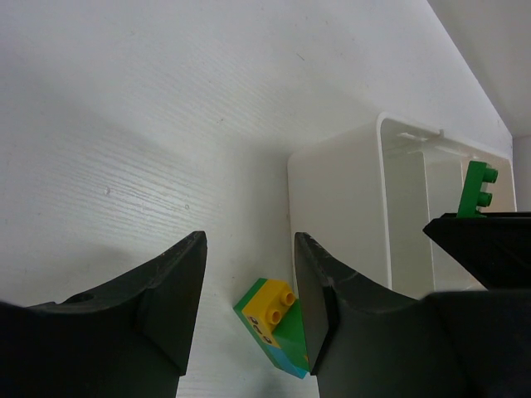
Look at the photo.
Would you say the green brick near (288,333) is less than 200 millimetres from the gripper's fingertips? True or false?
true
